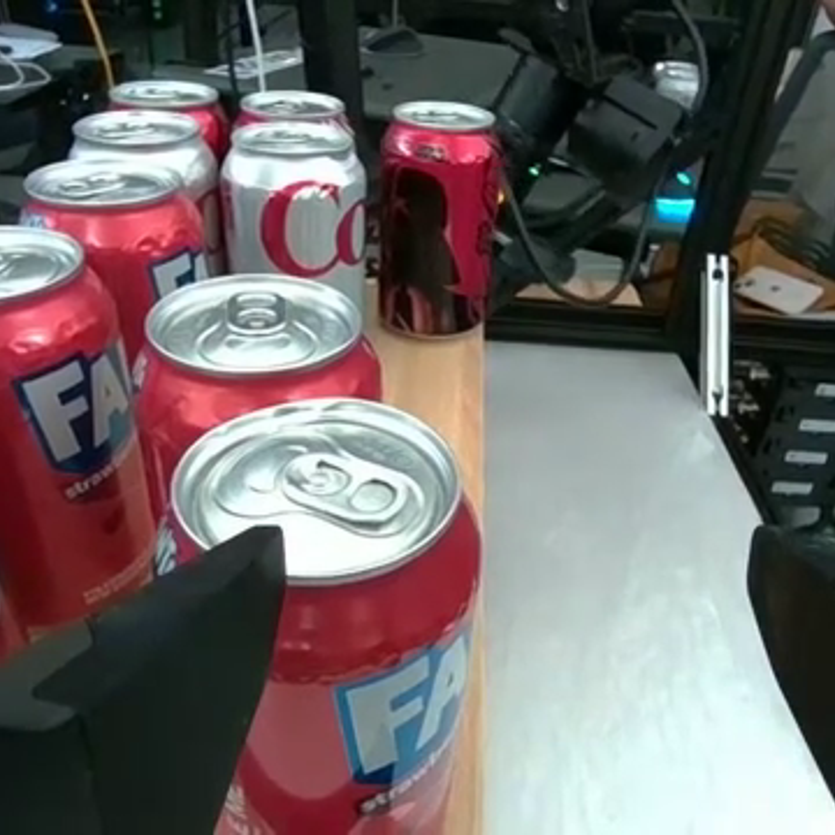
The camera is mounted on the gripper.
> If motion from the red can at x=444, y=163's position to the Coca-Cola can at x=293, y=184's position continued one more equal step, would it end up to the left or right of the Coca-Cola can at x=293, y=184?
left
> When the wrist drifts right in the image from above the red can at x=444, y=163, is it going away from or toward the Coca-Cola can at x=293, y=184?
away from
